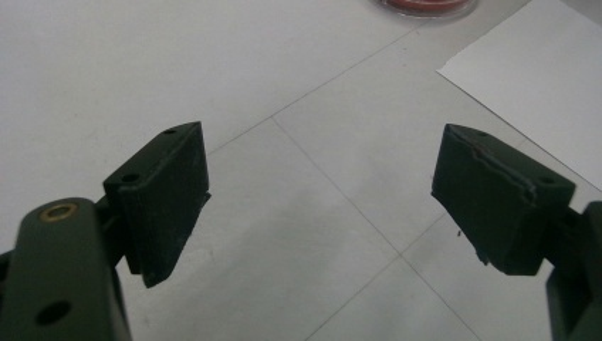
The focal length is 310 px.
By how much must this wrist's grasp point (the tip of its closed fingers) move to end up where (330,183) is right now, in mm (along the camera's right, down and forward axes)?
(9, 11, 36)

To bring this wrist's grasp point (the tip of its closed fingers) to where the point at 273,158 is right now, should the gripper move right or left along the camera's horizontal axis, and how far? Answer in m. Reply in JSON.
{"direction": "left", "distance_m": 0.018}

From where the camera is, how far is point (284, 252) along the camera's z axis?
5.06 inches

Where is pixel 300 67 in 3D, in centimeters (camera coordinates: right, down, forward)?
(-0.1, -6.0, 18.0)

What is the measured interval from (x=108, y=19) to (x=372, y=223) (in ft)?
0.71

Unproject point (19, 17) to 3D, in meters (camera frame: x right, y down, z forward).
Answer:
(-0.190, -0.103, 0.207)

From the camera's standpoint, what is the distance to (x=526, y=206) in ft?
0.21

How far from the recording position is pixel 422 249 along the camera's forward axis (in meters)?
0.13

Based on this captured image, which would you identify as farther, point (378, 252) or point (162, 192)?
point (378, 252)

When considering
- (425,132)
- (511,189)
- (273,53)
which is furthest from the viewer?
(273,53)

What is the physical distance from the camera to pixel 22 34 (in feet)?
0.65

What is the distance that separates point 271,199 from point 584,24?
0.22 metres

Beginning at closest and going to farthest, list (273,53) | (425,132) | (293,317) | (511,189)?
(511,189)
(293,317)
(425,132)
(273,53)

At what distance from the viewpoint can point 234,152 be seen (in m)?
0.15

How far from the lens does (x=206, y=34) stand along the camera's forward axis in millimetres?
196

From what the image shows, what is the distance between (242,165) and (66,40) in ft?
0.50

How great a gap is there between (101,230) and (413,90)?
0.522ft

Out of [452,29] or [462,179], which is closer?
[462,179]

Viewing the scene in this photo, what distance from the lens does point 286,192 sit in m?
0.14

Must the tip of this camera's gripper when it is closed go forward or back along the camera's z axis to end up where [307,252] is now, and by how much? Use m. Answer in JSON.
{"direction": "forward", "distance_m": 0.021}

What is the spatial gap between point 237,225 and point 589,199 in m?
0.16

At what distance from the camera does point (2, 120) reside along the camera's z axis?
6.48 inches

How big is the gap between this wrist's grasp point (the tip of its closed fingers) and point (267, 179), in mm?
44

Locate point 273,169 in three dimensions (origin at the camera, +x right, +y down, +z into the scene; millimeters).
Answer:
(-13, 0, 148)

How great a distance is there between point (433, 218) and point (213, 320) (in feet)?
0.33

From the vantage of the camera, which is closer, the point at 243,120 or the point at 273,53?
the point at 243,120

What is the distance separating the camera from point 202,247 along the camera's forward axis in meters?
0.13
